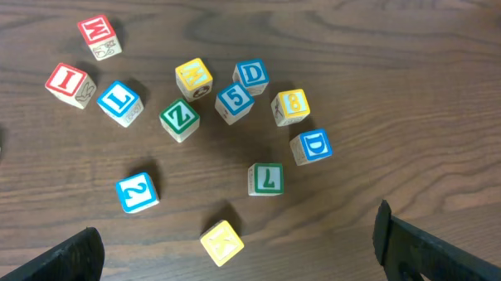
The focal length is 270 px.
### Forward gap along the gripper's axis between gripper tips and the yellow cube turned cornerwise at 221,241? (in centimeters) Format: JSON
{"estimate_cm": 11.8}

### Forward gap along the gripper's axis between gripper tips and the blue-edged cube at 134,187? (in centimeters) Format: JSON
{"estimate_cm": 13.7}

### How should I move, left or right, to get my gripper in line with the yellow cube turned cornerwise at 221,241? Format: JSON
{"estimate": "left"}

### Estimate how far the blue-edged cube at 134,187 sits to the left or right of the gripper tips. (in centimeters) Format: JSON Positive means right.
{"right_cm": -9.1}

